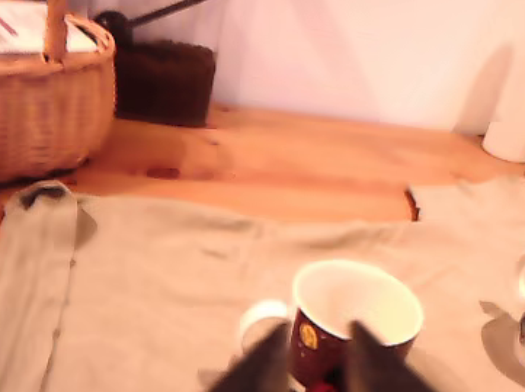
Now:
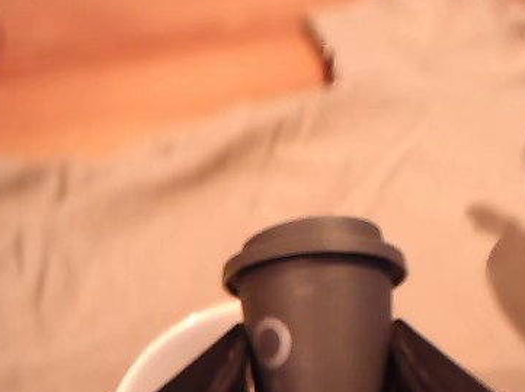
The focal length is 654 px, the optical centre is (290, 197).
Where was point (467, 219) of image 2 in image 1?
[480, 305]
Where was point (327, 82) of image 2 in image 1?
[414, 220]
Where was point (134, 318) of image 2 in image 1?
[286, 295]
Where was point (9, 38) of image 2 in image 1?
[236, 162]
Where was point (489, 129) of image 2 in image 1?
[509, 269]
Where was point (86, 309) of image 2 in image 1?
[264, 285]
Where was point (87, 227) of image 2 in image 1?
[269, 253]
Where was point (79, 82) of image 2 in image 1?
[271, 191]
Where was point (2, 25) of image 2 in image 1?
[232, 155]
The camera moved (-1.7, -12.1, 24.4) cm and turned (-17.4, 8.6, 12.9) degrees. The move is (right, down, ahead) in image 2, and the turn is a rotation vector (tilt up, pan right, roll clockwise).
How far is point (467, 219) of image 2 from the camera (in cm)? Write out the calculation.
In image 1: (480, 305)
Lens distortion: small
With the camera's turn undone = (480, 305) rotated by (17.4, -8.6, -12.9) degrees = (375, 73)
Parallax in y = 73 - 219 = -146 px
Pixels from centre = 73 - 197 = -124 px
Depth = (focal length * move down - pixels from centre * move ahead) / parallax = (654 * (-12.1) - (-124) * 24.4) / (-146) = (-7913.4 - (-3025.6)) / (-146) = -4887.8 / (-146) = 33.5 cm
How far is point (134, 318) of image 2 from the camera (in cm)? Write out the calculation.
In image 1: (286, 295)
Lens distortion: small
With the camera's turn undone = (286, 295) rotated by (17.4, -8.6, -12.9) degrees = (187, 106)
Parallax in y = 106 - 318 = -212 px
Pixels from centre = 106 - 197 = -91 px
Depth = (focal length * move down - pixels from centre * move ahead) / parallax = (654 * (-12.1) - (-91) * 24.4) / (-212) = (-7913.4 - (-2220.4)) / (-212) = -5693 / (-212) = 26.9 cm
